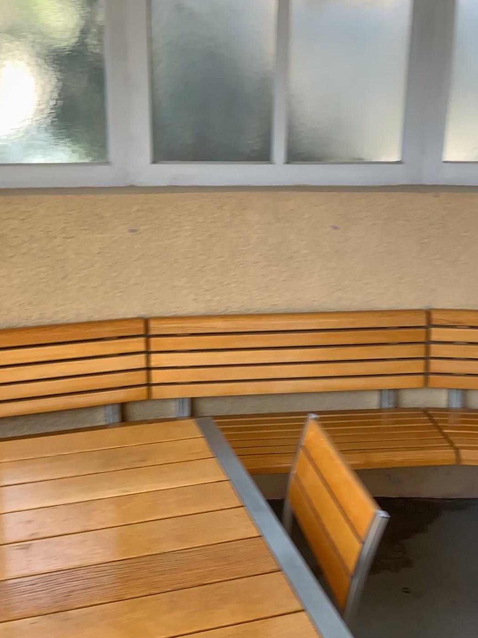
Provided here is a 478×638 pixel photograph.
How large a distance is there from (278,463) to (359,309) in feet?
2.51

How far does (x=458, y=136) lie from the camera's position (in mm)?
2809

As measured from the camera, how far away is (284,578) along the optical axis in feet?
4.48

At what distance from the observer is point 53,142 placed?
261 centimetres

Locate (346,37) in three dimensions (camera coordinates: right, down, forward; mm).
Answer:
(401, -1053, 2674)

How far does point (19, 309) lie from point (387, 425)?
1374 mm

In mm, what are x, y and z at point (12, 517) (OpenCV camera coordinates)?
(-473, 413, 1530)

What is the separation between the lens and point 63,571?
1.37 meters

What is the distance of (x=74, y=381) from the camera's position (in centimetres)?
260

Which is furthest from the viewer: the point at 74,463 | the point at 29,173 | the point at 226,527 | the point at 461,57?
the point at 461,57

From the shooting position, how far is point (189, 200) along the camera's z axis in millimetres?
2601

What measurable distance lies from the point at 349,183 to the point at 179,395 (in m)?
1.01

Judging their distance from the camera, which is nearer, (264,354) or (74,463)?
(74,463)

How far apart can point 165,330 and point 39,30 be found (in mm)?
1140

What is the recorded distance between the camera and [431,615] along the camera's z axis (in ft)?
7.73

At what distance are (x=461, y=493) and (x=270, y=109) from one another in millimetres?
1724

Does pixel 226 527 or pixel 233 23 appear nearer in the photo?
pixel 226 527

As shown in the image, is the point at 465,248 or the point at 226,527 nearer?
the point at 226,527

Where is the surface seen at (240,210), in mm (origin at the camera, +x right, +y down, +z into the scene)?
(6, -398, 2657)

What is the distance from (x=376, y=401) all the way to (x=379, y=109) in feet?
3.72

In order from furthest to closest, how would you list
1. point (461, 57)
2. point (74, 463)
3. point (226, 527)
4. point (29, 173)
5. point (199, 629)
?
point (461, 57), point (29, 173), point (74, 463), point (226, 527), point (199, 629)

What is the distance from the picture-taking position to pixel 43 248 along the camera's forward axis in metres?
2.53

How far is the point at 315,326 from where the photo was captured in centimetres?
274
